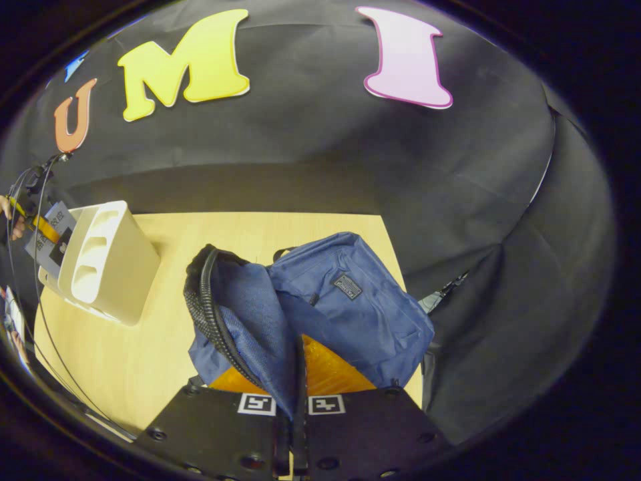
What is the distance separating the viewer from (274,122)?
1.159 feet

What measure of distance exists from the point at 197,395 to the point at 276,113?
44.1 centimetres

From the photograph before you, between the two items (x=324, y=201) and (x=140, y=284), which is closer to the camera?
(x=140, y=284)

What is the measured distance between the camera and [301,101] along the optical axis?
1.045 feet

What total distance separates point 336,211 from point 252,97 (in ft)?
1.220

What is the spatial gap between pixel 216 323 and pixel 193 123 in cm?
44.9

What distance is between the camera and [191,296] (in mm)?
101

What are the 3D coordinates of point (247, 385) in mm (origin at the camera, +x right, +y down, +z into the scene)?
(-31, 74, 75)

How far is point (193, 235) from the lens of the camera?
19.54 inches

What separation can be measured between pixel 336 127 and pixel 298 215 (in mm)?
286

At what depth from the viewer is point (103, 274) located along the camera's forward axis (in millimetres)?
225

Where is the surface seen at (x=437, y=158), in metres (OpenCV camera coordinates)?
(0.253, -0.201, 0.392)

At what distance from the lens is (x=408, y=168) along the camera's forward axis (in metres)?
0.431

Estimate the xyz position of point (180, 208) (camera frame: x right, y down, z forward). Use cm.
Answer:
(-39.4, -11.5, 53.3)

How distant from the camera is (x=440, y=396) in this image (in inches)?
16.27

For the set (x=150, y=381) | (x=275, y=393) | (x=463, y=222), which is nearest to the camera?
(x=275, y=393)

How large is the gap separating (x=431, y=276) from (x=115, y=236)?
78.9 cm

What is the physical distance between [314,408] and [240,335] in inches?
2.09

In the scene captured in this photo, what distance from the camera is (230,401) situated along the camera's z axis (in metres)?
0.057

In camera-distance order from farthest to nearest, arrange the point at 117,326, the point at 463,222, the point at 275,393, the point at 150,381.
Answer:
the point at 463,222, the point at 117,326, the point at 150,381, the point at 275,393

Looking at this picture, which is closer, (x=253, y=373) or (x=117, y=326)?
(x=253, y=373)

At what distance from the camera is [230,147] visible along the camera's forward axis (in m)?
0.390
